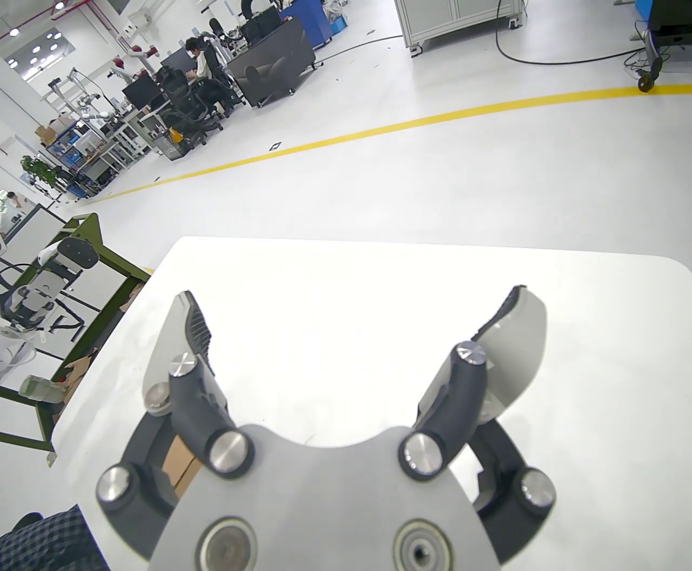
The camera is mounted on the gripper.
Query: I'd like the distance from the camera to the spot at pixel (565, 172). Measure in centimeters. Digits only.
Result: 97.9
Query: depth of the spot at pixel (252, 291)
Measure in centimeters. Digits only.
Result: 49.7
Query: From where this photo was taken, how far away is the spot at pixel (379, 235), in centimeters? Digits only.
Result: 123.6
Query: If I'm looking through this camera, how far away is the spot at pixel (598, 174), in centimeters? Digits only.
Result: 91.1
